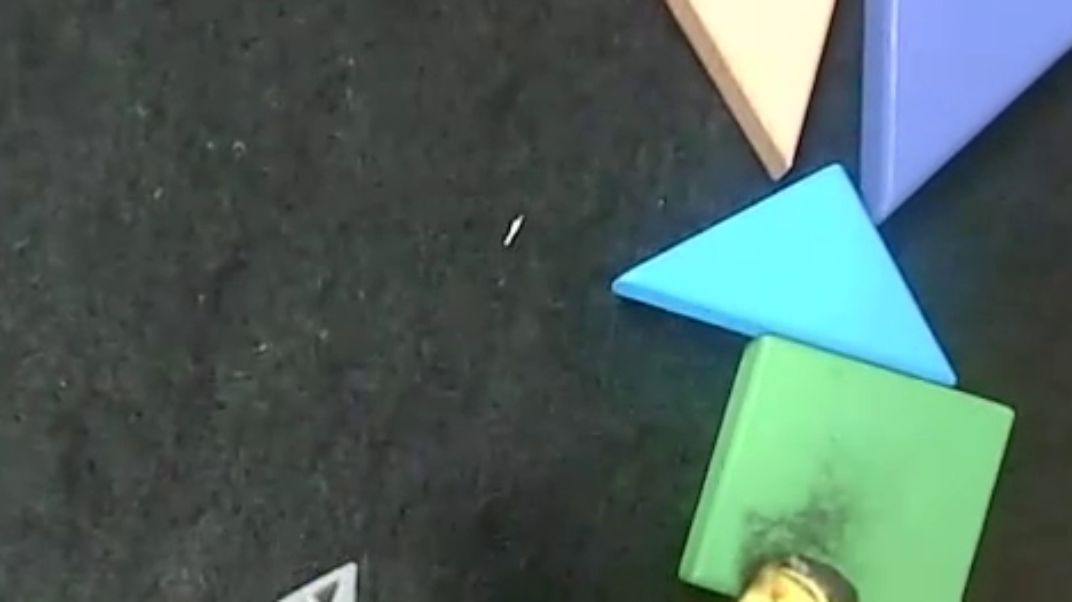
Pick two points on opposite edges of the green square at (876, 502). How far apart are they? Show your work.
True size ≈ 3.5 cm
Endpoints: (714, 454), (981, 534)
Apparent size = √((981 - 714)² + (534 - 454)²) = 279 px
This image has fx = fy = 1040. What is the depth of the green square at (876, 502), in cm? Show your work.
Depth = focal length × true size / apparent size = 1040 × 3.5 / 279 = 13.0 cm
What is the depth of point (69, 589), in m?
0.145
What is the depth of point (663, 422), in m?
0.144
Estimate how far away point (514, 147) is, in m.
0.145
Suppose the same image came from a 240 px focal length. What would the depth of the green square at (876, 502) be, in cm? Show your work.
Depth = focal length × true size / apparent size = 240 × 3.5 / 279 = 3.0 cm
